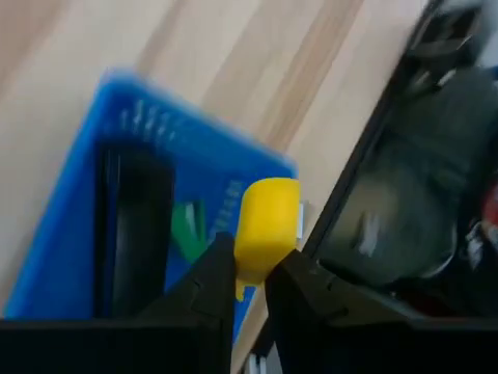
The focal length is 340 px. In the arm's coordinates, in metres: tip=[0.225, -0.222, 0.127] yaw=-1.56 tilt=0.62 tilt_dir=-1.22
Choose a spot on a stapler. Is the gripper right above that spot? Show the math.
Stapler: pixel (131, 244)
Where the gripper would land: (158, 209)
Error right in the picture ≈ -0.014 m
Error up in the picture ≈ -0.016 m
Picture right, in the arm's axes = (cos(yaw), sin(yaw)) = (cos(-1.56), sin(-1.56)) = (0.011, -1.000)
Picture up, in the arm's axes = (-sin(yaw), cos(yaw)) = (1.000, 0.011)
Move = error right × picture right + error up × picture up = -0.014 × (0.011, -1.000) + (-0.016) × (1.000, 0.011) = (-0.016, 0.014) m
New position = tip + move = (0.225, -0.222) + (-0.016, 0.014) = (0.209, -0.208) m
Distance to move = √((-0.016)² + 0.014²) = 0.021 m
Lined up (within 0.02 m)? 0.021 ≥ 0.02, so no
